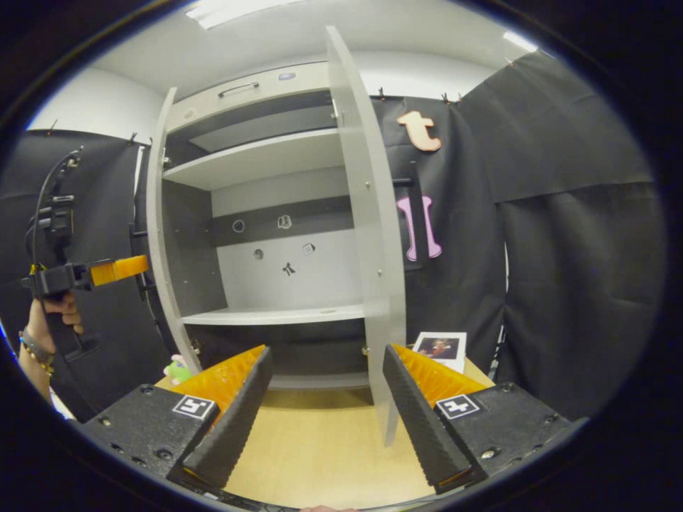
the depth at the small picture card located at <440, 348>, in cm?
67cm

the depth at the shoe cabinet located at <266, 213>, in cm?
77cm

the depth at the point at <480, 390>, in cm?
7cm

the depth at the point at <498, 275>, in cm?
96cm

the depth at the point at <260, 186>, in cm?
75cm

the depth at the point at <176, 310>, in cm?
44cm

